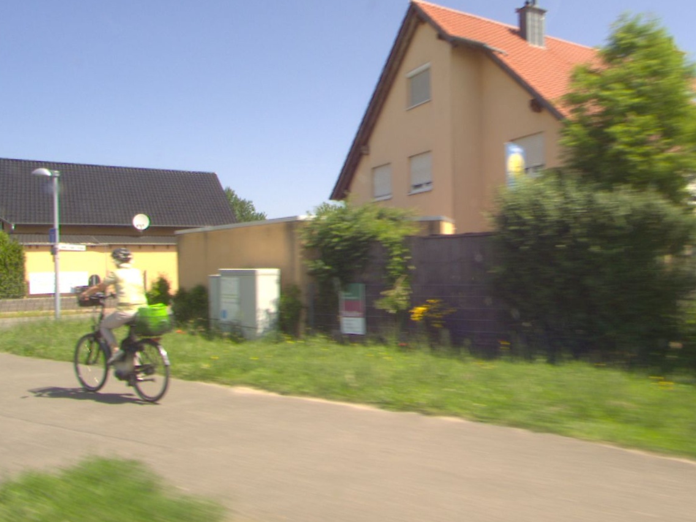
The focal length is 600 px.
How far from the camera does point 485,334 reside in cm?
1050

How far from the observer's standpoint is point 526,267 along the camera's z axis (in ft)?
31.2

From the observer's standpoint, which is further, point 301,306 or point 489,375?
point 301,306

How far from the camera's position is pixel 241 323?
1343cm

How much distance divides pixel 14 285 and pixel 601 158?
2913 cm

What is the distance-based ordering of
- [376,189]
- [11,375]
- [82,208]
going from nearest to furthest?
[11,375] → [376,189] → [82,208]

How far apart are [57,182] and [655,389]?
39.3 meters

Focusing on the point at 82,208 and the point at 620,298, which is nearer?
the point at 620,298

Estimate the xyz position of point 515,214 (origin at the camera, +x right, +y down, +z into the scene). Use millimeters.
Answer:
(2754, -743, 9623)

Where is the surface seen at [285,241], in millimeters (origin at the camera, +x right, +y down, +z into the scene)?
(-1338, -416, 13616)

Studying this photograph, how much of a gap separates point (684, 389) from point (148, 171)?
4122 centimetres

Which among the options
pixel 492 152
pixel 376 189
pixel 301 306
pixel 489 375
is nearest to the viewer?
pixel 489 375

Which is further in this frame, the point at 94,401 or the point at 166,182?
the point at 166,182

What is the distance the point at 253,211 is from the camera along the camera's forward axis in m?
78.2

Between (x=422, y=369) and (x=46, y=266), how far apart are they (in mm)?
27934

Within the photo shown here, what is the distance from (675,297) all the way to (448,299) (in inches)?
160

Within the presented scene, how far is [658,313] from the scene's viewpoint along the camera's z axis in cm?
846

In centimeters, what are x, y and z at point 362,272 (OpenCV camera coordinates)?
(32, 22, 1222)

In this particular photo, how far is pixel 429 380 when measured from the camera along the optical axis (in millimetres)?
7430

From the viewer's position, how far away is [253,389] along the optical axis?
8042 mm

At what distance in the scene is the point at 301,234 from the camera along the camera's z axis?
13.0m

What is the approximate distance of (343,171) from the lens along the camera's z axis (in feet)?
78.1

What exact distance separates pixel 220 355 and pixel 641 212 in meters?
6.62
